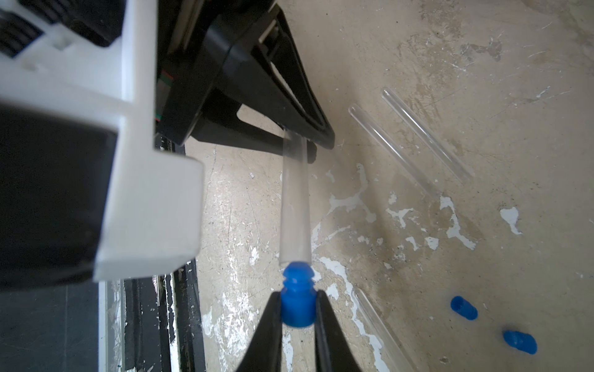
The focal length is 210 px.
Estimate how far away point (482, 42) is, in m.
0.30
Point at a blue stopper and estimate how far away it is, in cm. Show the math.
Position in the image: (297, 303)
Edge pixels: (280, 295), (316, 295)
Apparent size = 316 - 280 = 36 px
Actual size ≈ 1.5 cm
Distance = focal length × actual size / apparent size = 210 × 1.5 / 36 = 8.8 cm
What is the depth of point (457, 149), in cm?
26.7
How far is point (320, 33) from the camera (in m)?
0.32
